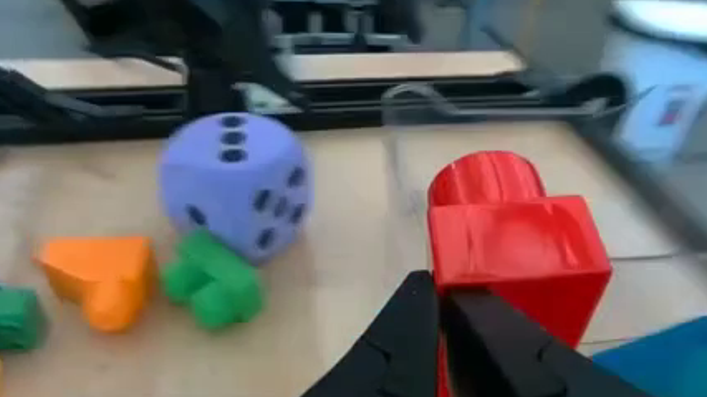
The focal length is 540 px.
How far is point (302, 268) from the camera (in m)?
0.376
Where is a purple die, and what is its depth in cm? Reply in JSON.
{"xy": [235, 169], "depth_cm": 33.0}
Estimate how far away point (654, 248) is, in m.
0.425
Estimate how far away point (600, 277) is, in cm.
9.6
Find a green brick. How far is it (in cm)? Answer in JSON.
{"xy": [0, 318], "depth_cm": 28.7}
